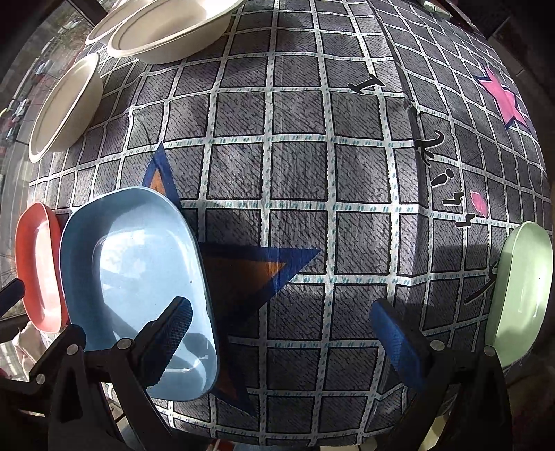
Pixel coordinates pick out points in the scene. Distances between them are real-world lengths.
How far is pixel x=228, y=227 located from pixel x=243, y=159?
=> Just about 4cm.
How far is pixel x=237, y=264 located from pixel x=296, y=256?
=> Just about 3cm.
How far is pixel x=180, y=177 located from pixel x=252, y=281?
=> Just about 8cm.
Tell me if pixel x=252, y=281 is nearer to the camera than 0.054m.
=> no
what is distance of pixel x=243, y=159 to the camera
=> Pixel x=243, y=159 sits about 12cm away.
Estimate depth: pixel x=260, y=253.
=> 11cm, roughly.
